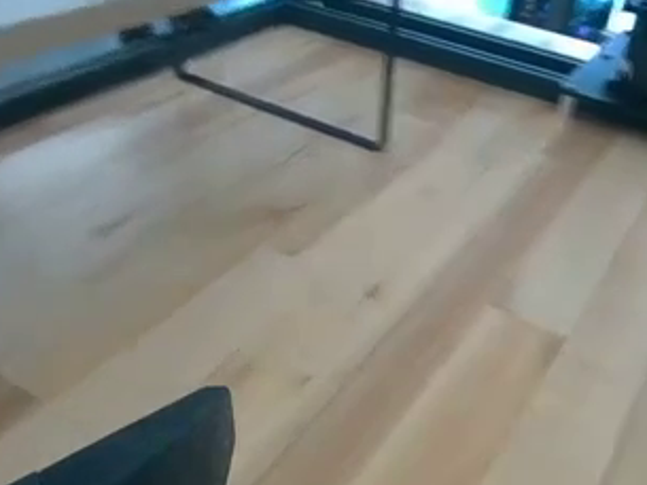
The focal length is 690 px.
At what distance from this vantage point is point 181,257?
39.8 centimetres

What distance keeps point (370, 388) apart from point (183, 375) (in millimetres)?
86

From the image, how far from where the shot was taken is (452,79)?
0.639 meters

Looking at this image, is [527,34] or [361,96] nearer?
[361,96]

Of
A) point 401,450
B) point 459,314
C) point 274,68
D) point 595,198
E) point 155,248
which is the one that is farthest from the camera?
point 274,68

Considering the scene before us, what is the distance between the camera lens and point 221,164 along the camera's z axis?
48.9 centimetres

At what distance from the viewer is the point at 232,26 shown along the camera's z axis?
0.696 metres

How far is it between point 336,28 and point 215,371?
19.02 inches

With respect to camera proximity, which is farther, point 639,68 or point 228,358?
point 639,68

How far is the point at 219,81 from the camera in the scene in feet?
1.987

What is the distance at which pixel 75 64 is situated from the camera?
22.94 inches

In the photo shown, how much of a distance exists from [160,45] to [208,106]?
0.100 m

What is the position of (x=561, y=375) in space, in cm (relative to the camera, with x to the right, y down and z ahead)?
(11.7, 6.6, 32.3)

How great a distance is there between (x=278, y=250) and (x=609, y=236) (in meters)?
0.212

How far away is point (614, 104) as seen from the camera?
55.3cm

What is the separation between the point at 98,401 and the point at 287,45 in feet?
1.525

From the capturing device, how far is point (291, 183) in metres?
0.471

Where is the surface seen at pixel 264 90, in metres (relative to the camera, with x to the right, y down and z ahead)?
(-0.047, -0.126, 0.598)

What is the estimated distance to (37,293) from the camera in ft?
1.208

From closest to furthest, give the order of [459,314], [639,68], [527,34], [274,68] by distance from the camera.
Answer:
[459,314]
[639,68]
[274,68]
[527,34]

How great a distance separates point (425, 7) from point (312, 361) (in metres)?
0.548

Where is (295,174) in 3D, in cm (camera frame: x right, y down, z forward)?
(-1.7, -4.5, 47.9)

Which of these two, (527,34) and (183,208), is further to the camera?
(527,34)
